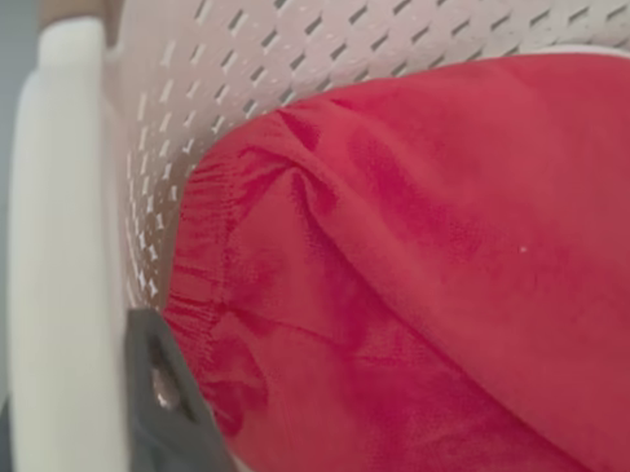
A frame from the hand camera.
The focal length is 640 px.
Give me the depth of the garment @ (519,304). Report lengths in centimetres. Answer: 19.9
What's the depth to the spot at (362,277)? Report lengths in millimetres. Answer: 193
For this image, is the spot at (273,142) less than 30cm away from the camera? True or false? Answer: True.
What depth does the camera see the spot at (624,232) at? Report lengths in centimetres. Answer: 21.2
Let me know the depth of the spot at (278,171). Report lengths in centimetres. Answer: 19.4
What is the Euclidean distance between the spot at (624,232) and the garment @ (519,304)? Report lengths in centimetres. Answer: 3.9
